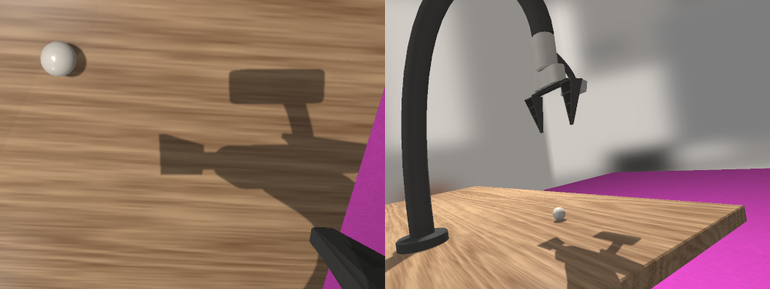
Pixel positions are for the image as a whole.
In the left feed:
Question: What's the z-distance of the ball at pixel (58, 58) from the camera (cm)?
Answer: 20.3cm

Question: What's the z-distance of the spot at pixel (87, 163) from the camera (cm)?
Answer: 27.1cm

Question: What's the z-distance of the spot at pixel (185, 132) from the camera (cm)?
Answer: 27.6cm

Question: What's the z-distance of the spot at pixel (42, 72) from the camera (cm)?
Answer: 22.9cm

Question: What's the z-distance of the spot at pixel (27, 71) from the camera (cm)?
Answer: 22.6cm

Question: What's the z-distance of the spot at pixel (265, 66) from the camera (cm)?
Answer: 26.4cm

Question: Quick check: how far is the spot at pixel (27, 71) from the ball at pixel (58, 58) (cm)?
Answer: 4.4cm

